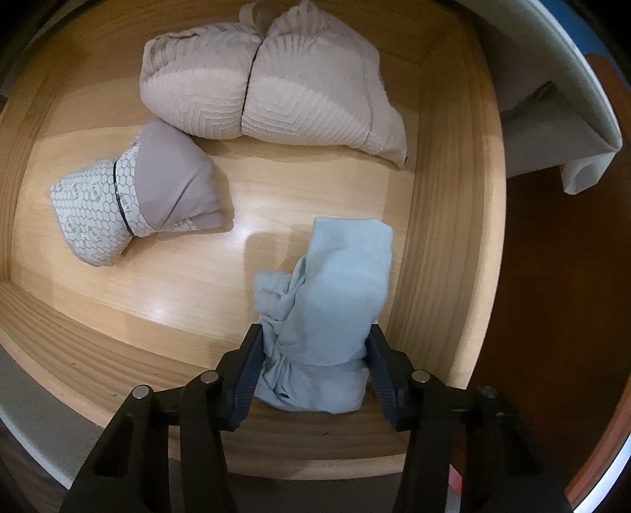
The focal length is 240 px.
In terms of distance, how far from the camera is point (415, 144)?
160mm

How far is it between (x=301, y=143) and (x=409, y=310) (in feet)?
0.393

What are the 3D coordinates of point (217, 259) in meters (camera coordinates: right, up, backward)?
(-0.062, 0.006, -0.147)

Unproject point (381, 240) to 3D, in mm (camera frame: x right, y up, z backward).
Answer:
(31, 13, -110)

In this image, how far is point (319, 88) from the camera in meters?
0.096

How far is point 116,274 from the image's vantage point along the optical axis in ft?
0.443

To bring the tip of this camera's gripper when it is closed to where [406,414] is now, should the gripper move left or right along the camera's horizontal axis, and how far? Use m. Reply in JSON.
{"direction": "right", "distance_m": 0.028}

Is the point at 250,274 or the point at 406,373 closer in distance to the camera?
the point at 406,373

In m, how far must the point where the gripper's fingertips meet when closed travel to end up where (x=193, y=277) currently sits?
0.088

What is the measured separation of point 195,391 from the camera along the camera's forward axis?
68 mm

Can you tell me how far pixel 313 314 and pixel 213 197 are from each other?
76mm

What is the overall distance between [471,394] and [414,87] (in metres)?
0.226

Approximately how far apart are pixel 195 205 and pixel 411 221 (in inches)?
5.44

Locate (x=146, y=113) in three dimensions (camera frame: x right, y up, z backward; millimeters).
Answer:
(-133, 123, -128)

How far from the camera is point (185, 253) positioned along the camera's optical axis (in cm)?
14.3

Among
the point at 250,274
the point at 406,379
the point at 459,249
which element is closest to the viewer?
the point at 406,379

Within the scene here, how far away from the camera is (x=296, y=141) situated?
0.121 metres

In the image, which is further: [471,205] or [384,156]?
[384,156]

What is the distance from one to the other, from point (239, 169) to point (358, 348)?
0.421ft

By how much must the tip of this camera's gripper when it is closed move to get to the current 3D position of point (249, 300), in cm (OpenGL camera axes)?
(-4.3, 1.6, -2.2)

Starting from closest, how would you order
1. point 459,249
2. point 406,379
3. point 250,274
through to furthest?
point 406,379, point 459,249, point 250,274

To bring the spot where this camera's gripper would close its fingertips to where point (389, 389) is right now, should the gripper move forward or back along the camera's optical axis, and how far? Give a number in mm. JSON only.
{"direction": "back", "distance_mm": 50}

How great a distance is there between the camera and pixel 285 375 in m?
0.111

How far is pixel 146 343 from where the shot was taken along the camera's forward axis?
0.464ft

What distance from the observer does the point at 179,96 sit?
90mm

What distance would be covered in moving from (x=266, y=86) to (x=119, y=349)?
191 mm

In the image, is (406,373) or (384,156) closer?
(406,373)
